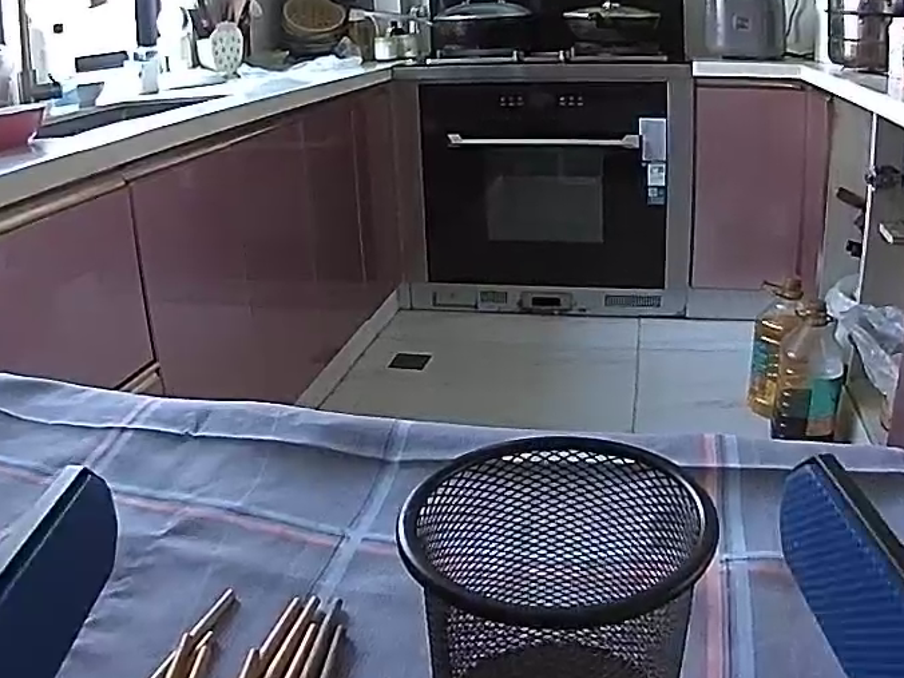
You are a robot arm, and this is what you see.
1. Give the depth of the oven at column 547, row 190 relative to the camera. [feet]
I'd say 8.1 ft.
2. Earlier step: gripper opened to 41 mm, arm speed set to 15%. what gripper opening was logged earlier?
41 mm
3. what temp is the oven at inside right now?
Can't tell, the photo doesn't show the oven's internal temperature.
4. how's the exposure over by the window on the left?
It's overexposed there, with the window area blown out to white.
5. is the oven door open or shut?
The oven door is shut.
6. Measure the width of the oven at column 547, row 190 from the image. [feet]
2.7 ft
